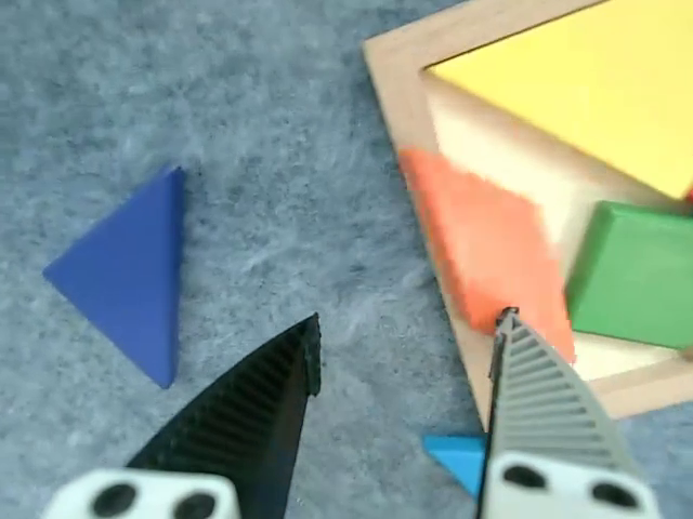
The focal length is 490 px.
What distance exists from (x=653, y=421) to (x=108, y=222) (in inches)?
6.42

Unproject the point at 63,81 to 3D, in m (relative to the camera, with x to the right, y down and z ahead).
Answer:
(-0.068, -0.043, 0.117)

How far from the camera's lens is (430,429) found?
151 mm

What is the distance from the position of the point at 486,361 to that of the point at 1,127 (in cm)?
13.9

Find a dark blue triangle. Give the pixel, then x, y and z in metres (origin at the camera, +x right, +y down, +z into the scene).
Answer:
(125, 276), at (-0.057, 0.004, 0.126)

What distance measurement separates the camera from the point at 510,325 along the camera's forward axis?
0.109 m

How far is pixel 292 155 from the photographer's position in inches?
4.81

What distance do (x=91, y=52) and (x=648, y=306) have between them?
14.9 cm

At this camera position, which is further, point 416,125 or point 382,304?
point 382,304

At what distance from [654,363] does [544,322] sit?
0.138 ft

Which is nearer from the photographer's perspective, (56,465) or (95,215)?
(95,215)

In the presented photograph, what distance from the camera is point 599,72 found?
10.5 centimetres

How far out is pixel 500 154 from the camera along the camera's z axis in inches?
4.64

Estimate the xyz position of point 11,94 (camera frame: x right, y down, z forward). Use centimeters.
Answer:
(-8.1, -4.0, 11.9)

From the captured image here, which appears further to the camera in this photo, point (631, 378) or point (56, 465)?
point (56, 465)

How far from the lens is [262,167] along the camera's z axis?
0.123 meters

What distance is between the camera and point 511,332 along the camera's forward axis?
107mm

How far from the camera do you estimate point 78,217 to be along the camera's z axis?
13.0 centimetres
